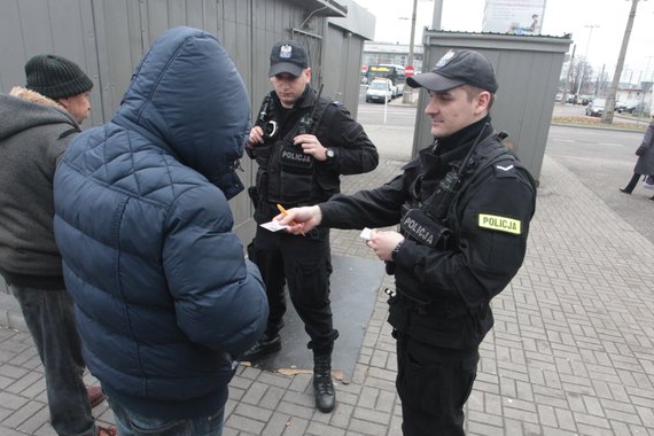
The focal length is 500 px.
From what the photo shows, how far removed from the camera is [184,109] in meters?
1.40

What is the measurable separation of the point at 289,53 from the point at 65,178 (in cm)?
180

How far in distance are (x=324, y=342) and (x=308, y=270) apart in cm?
51

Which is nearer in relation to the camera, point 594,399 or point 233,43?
point 594,399

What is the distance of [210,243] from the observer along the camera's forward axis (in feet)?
4.44

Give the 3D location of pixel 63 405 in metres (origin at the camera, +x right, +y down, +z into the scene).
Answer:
(-1.34, 0.95, 2.45)

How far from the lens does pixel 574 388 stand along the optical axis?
351 centimetres

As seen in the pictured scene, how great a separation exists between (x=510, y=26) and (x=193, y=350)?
58.6 ft

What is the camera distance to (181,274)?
4.38 ft

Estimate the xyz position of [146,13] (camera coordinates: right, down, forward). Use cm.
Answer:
(-127, -143, 360)

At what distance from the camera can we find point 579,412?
10.6ft

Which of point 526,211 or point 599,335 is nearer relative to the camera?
point 526,211

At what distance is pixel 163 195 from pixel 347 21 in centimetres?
850

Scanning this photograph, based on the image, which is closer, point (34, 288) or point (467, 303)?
point (467, 303)

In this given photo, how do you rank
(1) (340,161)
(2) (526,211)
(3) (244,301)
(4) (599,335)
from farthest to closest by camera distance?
(4) (599,335)
(1) (340,161)
(2) (526,211)
(3) (244,301)

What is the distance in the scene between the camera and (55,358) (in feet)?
7.93

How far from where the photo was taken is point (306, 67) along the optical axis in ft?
10.4

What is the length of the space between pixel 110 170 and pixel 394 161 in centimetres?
1140

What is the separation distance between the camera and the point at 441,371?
208 cm

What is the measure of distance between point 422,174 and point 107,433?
7.18ft

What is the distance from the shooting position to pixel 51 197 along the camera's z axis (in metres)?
2.29

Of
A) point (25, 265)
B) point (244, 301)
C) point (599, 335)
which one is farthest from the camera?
point (599, 335)

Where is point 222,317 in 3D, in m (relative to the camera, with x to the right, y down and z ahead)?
(-0.29, 0.28, 1.37)
